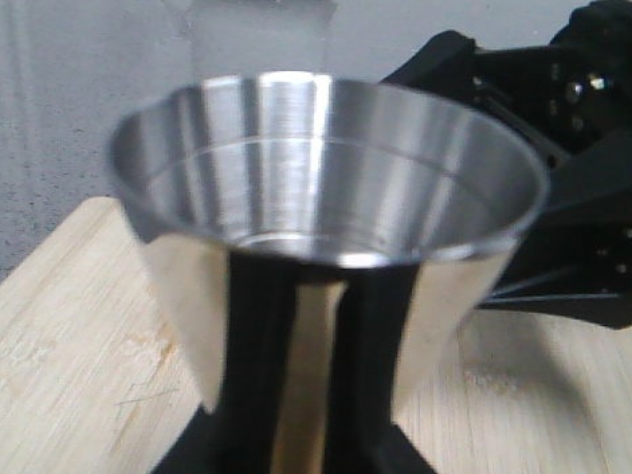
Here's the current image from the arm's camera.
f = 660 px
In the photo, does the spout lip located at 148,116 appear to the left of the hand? yes
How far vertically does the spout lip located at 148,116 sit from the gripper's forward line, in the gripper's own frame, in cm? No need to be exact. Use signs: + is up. 6
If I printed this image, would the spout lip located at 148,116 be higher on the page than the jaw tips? yes
